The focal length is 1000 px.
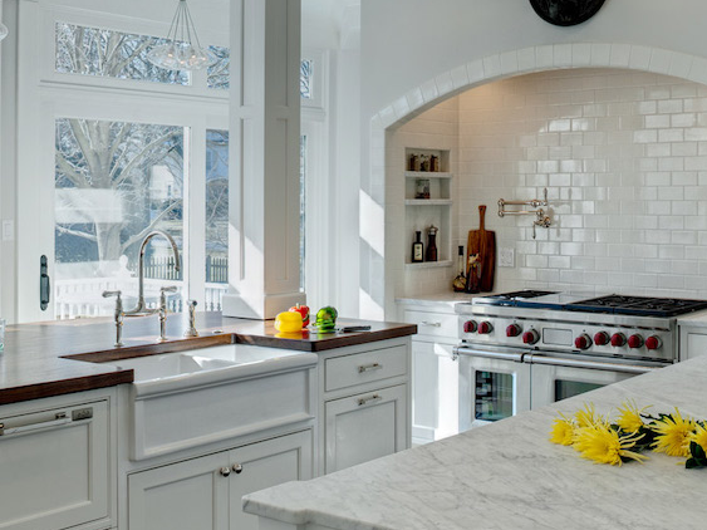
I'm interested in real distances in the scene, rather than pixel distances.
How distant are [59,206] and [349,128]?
229 centimetres

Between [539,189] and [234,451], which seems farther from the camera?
[539,189]

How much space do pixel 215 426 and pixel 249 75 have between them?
1882mm

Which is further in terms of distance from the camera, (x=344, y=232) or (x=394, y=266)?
(x=344, y=232)

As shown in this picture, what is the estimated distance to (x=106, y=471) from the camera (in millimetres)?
3304

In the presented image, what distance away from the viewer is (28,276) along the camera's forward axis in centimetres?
605

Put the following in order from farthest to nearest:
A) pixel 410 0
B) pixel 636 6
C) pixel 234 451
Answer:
pixel 410 0, pixel 636 6, pixel 234 451

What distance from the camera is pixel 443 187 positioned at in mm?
6533

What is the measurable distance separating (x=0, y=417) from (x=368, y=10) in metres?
3.88

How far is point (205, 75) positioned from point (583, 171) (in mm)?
2624

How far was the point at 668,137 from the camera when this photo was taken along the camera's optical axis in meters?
5.56

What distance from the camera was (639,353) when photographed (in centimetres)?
485

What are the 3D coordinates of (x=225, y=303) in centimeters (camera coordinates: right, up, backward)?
(-62, -19, -496)

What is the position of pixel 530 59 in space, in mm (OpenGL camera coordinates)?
(961, 1113, -5377)

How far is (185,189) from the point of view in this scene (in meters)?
6.79

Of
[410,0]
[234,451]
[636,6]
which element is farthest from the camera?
[410,0]

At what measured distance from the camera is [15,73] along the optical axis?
596 cm

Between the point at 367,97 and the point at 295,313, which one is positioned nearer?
the point at 295,313

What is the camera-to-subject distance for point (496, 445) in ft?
7.29

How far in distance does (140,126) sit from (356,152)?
165 centimetres

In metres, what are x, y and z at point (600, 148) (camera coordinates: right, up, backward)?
(1.47, 0.69, -5.85)

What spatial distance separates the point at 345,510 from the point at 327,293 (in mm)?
5908

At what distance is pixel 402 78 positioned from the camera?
598 cm
